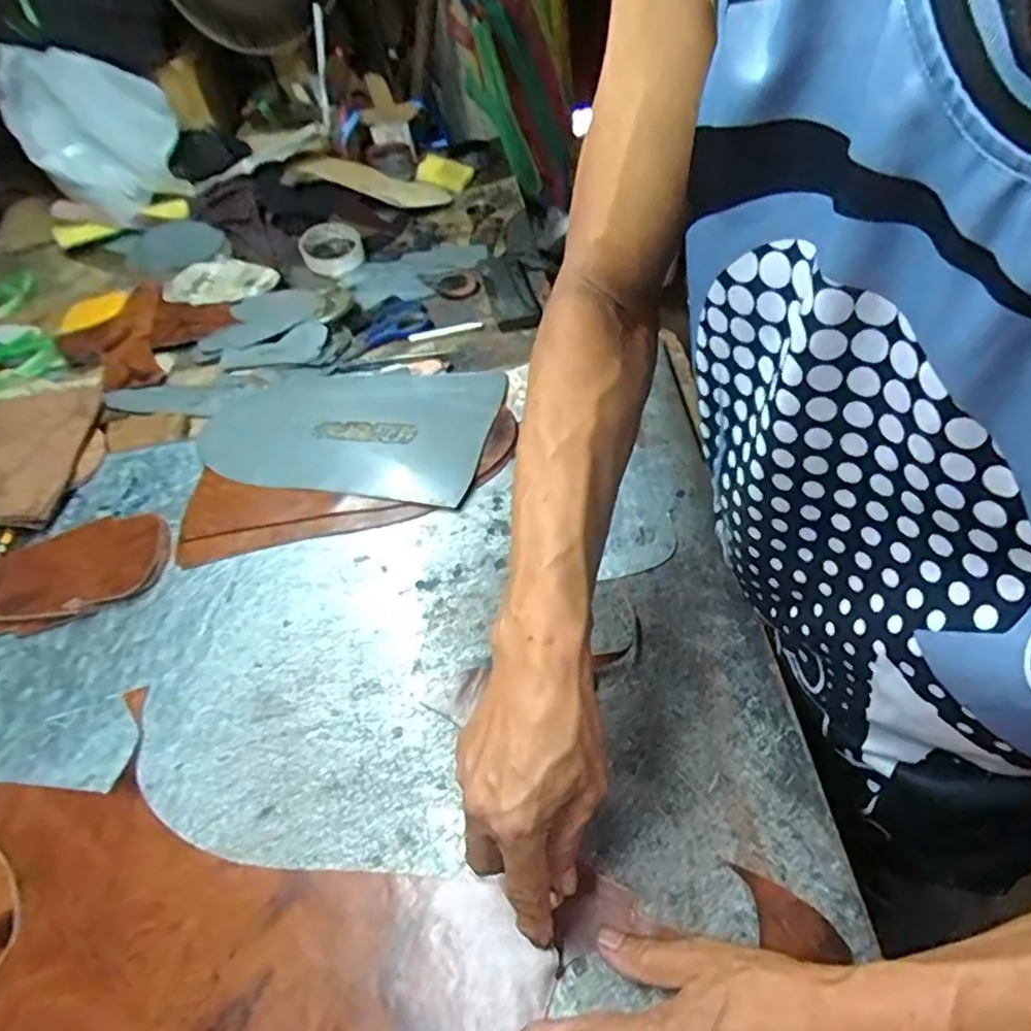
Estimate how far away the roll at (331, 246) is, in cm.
93.9
